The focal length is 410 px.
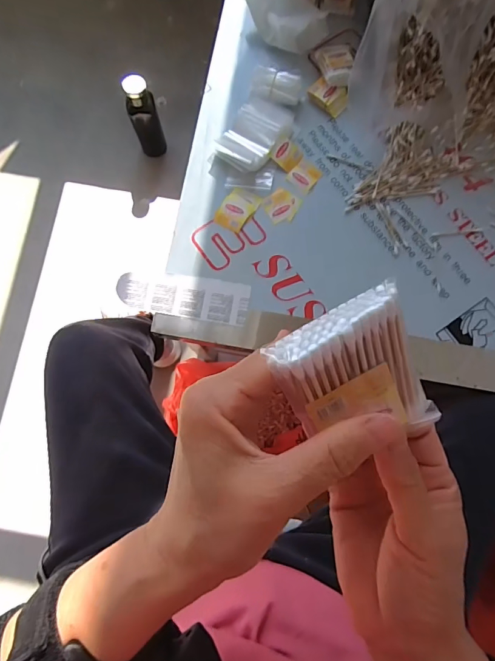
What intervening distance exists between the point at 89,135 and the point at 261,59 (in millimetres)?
670

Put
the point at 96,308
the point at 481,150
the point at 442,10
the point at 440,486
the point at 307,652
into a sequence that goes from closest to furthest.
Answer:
the point at 440,486
the point at 307,652
the point at 442,10
the point at 481,150
the point at 96,308

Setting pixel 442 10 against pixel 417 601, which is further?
pixel 442 10

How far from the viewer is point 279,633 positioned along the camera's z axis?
12.34 inches

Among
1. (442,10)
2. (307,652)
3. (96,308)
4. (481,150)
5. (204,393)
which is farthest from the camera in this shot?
(96,308)

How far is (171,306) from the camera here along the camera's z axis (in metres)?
0.563

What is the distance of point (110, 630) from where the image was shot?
0.588ft

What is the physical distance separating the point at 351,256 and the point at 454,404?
0.794ft

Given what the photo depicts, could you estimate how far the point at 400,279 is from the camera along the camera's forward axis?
1.856ft

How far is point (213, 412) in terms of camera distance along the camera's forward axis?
17.3 centimetres

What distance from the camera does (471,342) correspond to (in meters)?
0.551

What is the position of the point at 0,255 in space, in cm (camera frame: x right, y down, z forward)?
(-93.2, -28.3, 154.7)

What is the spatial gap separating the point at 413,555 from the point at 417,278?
44.2cm

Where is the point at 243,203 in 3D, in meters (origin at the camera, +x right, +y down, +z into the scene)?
(-0.006, -0.183, 0.589)

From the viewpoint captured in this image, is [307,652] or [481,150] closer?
[307,652]

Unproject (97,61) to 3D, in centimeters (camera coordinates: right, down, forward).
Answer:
(-41.8, -74.8, 114.2)

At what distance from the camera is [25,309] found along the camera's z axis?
1.038 m

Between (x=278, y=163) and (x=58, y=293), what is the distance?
740 mm

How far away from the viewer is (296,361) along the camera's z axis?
0.518 feet

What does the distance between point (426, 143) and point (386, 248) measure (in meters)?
0.176

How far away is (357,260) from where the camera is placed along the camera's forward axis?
0.581 meters

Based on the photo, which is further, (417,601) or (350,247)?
(350,247)

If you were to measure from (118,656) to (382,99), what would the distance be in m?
0.655
